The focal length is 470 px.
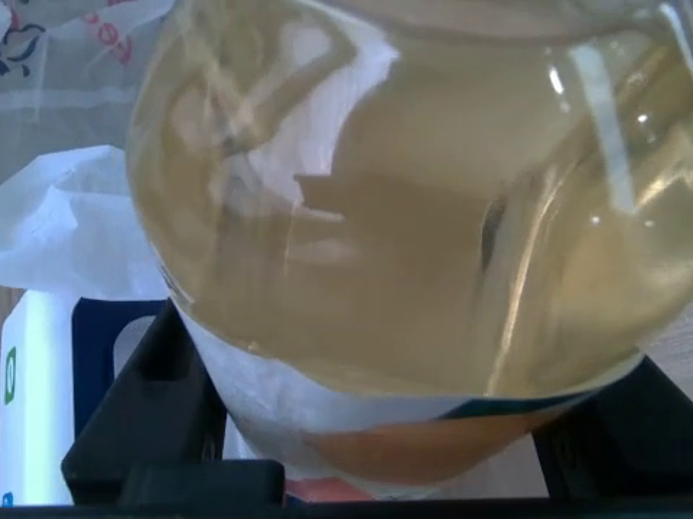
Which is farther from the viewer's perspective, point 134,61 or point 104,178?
point 134,61

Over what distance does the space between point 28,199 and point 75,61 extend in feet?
0.472

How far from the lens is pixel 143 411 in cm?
7.1

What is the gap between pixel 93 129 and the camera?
0.761ft

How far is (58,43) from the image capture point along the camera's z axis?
0.226 metres

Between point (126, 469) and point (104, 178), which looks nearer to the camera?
point (126, 469)

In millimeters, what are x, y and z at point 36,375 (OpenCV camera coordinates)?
(-95, 36, 140)

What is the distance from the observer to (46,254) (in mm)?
124

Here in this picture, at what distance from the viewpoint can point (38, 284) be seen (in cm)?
12.2

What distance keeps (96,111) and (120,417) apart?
21.7 cm

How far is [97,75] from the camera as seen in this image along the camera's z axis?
0.793 ft

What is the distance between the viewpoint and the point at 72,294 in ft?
0.424

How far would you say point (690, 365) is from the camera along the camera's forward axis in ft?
1.072

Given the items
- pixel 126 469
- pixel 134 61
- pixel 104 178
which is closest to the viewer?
pixel 126 469

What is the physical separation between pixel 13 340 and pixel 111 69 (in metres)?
0.162

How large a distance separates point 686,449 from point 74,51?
283 millimetres

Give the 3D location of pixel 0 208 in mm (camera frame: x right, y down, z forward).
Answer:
(-94, -14, 122)

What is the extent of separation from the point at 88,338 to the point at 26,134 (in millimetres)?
120

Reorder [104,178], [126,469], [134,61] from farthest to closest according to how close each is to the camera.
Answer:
[134,61]
[104,178]
[126,469]

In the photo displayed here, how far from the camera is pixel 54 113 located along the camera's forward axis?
0.219 metres

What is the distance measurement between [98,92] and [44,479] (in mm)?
194

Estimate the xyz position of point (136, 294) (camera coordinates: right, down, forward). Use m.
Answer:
(-0.065, 0.011, 0.142)
